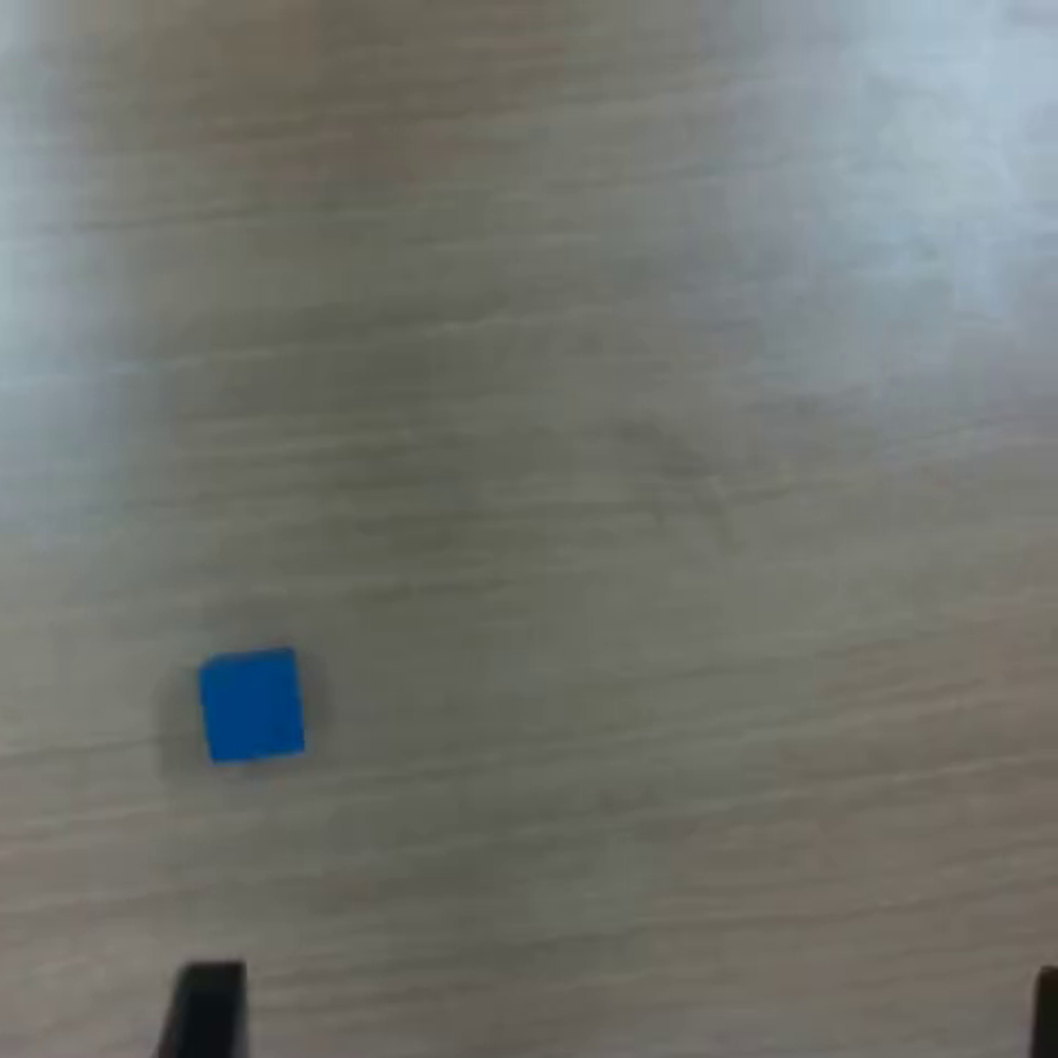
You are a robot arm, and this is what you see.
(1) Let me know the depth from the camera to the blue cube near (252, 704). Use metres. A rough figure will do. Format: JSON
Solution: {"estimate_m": 0.36}
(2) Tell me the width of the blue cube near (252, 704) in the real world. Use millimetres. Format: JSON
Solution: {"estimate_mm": 26}
